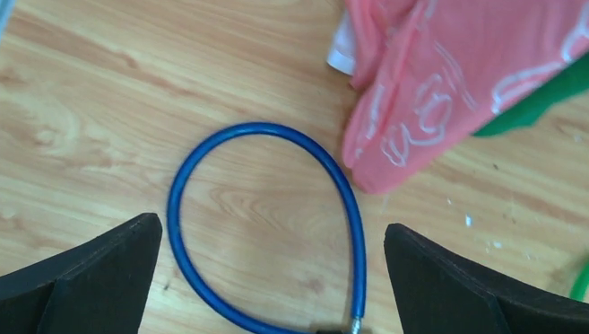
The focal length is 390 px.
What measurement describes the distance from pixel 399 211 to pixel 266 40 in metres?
0.214

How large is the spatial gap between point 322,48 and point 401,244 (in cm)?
29.8

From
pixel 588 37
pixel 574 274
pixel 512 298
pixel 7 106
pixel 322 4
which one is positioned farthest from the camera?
pixel 574 274

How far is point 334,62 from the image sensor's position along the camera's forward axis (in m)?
0.367

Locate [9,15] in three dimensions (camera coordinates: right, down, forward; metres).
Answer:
(-0.258, -0.137, 0.337)

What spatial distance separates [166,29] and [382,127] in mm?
228

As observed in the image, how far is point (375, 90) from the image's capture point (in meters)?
0.282

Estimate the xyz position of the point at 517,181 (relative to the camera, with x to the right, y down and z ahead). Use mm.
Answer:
(237, 16, 421)

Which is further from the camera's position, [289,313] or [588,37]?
[289,313]

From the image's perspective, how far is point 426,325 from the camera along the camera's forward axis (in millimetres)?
107

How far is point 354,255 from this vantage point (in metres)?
0.372

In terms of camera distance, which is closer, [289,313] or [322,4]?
[289,313]

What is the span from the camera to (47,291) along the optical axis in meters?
0.072

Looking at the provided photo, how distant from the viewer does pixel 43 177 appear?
13.04 inches

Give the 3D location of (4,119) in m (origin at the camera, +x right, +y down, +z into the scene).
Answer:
(-0.258, -0.042, 0.329)

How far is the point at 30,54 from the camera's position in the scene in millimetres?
337

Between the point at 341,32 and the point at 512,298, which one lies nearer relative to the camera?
the point at 512,298

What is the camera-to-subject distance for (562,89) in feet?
0.781

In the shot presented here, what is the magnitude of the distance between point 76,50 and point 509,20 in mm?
343

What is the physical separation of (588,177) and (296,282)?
0.343m

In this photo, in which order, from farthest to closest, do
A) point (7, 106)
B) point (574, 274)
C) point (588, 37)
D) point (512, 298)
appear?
point (574, 274), point (7, 106), point (588, 37), point (512, 298)

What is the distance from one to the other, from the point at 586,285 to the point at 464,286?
0.437 metres

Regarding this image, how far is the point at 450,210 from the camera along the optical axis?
40.4cm
